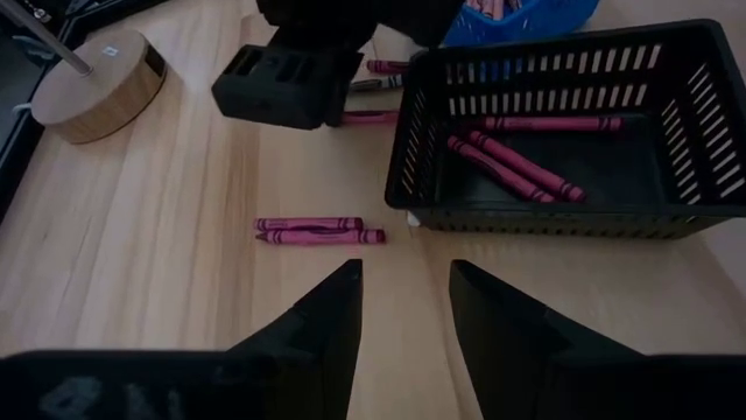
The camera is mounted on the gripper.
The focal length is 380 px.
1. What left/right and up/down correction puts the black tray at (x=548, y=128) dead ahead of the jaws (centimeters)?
10.0 centimeters to the right and 2.4 centimeters up
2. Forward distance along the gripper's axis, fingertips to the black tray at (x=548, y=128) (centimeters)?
14.9 centimeters
